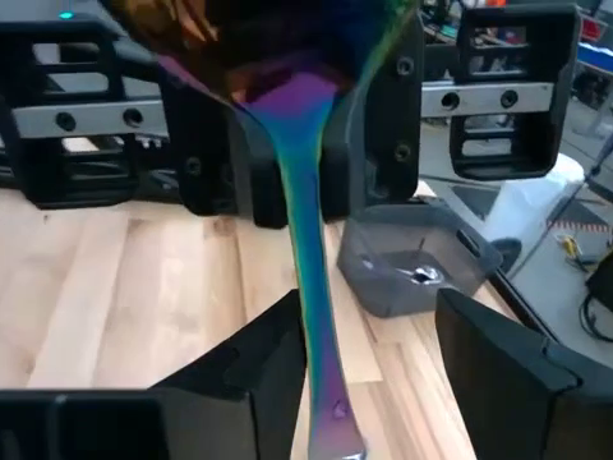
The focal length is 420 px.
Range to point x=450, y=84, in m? 0.137
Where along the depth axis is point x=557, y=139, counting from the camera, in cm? 14.5
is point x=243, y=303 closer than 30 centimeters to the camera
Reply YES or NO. NO
